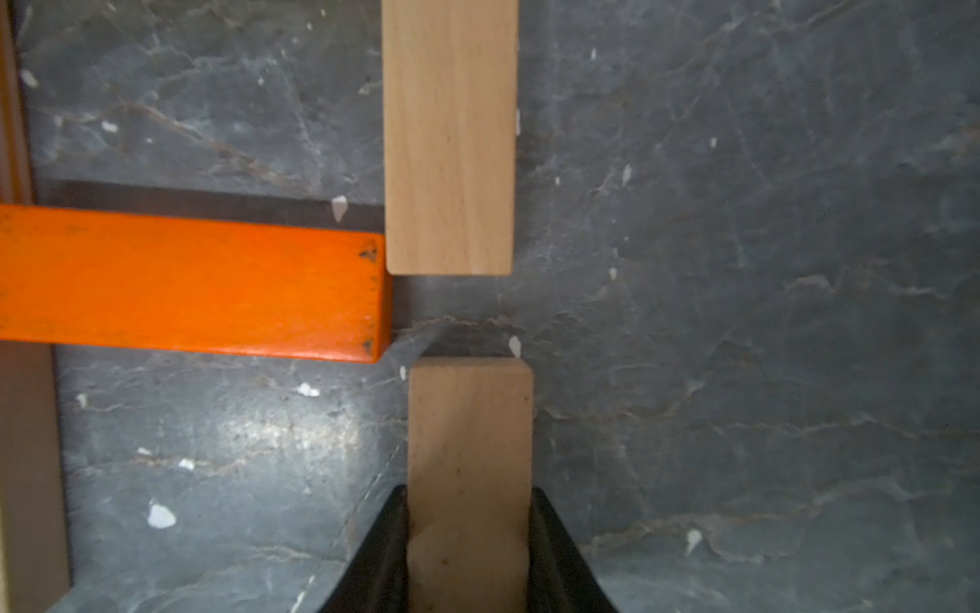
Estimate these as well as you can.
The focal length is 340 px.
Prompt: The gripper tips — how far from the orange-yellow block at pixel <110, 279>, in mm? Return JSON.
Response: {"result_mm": 102}

